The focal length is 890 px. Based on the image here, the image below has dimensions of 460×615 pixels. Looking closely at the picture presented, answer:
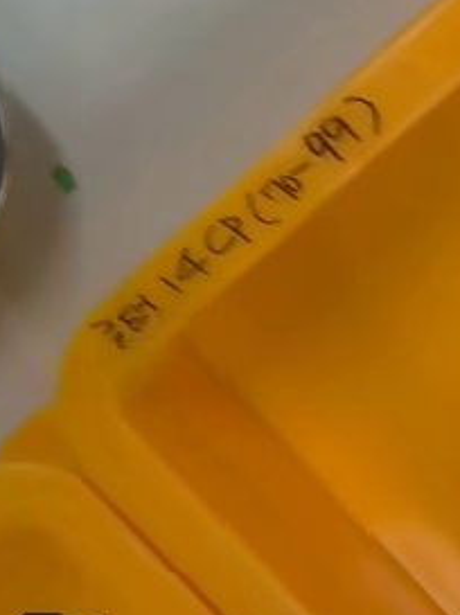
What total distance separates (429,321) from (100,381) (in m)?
0.103

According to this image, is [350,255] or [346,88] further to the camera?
[350,255]

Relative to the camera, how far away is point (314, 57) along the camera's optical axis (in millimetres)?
248

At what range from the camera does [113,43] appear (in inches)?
9.92

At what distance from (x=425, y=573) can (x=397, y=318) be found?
0.262ft

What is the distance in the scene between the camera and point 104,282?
268mm

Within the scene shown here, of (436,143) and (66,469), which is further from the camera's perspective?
(436,143)

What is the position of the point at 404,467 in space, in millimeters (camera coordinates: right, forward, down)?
(52, 268, 47)

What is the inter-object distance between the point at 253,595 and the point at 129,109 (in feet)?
0.443

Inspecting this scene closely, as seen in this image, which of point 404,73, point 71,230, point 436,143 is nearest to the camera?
point 404,73

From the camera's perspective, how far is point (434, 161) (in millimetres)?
246

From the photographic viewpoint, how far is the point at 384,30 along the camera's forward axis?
24.4 centimetres

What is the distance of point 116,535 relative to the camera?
21.0 centimetres

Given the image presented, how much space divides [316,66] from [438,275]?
7.0 cm

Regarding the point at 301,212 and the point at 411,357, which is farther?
the point at 411,357

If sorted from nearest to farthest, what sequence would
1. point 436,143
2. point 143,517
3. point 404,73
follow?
point 404,73, point 143,517, point 436,143

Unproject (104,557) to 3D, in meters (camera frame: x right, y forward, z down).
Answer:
(-0.028, 0.211, 0.056)

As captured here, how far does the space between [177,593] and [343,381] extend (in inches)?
3.21

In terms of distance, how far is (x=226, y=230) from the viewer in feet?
0.628

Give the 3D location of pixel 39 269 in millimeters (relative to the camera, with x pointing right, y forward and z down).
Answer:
(-56, 269, -12)

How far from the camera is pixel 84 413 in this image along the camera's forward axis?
0.669ft

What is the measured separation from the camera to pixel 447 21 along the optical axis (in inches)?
6.97

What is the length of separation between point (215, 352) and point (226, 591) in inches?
2.92
